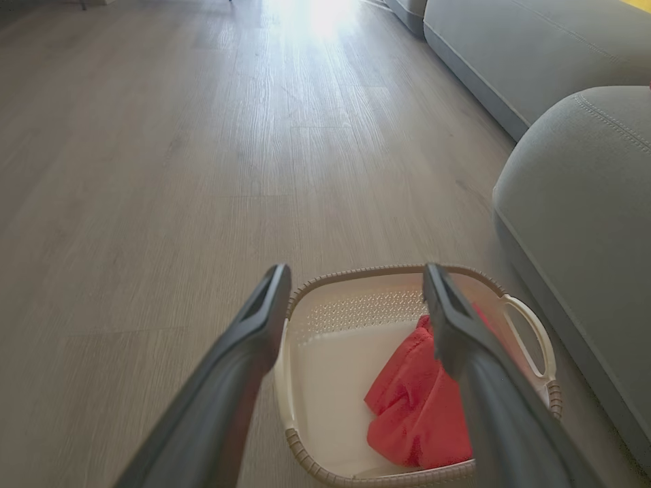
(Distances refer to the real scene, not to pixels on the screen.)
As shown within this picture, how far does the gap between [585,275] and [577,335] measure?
9.0cm

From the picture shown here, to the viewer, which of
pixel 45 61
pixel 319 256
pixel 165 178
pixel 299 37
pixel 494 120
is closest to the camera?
pixel 319 256

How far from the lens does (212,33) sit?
1508mm

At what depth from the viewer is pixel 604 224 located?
37.5cm

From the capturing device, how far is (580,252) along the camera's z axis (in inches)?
16.17

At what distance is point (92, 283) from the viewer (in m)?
0.608

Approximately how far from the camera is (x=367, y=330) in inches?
18.93

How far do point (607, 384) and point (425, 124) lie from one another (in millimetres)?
848

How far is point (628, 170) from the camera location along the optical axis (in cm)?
34.8

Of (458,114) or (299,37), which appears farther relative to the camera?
(299,37)

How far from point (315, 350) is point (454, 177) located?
1.988 feet

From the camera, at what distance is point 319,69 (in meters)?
1.284

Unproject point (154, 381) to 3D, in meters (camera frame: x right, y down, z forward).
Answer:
(-0.237, 0.193, 0.496)

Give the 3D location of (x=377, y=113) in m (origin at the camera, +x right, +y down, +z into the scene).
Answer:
(0.167, -0.425, 1.055)

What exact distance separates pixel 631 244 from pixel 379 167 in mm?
592

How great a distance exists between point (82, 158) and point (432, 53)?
4.735ft

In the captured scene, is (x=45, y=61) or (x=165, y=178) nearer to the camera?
(x=165, y=178)

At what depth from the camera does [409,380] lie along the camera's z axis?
15.08 inches

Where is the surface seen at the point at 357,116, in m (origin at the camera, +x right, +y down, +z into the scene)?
(0.101, -0.406, 1.037)

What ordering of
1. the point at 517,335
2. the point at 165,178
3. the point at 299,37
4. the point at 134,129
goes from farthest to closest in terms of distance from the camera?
the point at 299,37
the point at 134,129
the point at 165,178
the point at 517,335

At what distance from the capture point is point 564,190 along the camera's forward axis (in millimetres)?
432

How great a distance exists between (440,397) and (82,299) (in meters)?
0.578

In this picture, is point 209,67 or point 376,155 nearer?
point 376,155
